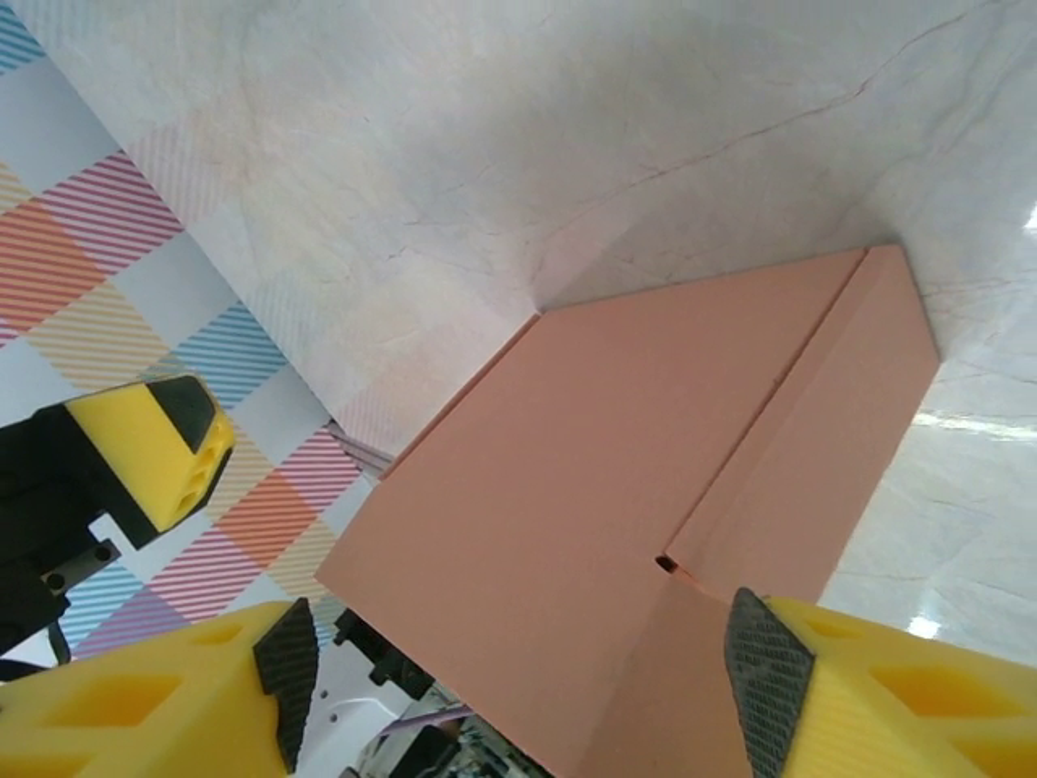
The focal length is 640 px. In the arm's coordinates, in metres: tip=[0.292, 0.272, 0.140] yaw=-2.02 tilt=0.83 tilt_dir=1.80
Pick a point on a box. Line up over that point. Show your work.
Box: pixel (648, 487)
Spot straight below the gripper: (872, 194)
Gap right in the picture: about -0.004 m
Gap up in the picture: about -0.029 m
Picture right, in the arm's axes = (cos(yaw), sin(yaw)) = (cos(-2.02), sin(-2.02)) = (-0.434, -0.901)
Picture up, in the arm's axes = (-sin(yaw), cos(yaw)) = (0.901, -0.434)
Move = gap right * picture right + gap up * picture up = -0.004 * (-0.434, -0.901) + (-0.029) * (0.901, -0.434) = (-0.024, 0.016) m
Target = tip + move = (0.292, 0.272) + (-0.024, 0.016) = (0.268, 0.288) m
Length of the move = sqrt((-0.024)^2 + 0.016^2) = 0.029 m
Already lined up (within 0.02 m)? 0.029 >= 0.02, so no
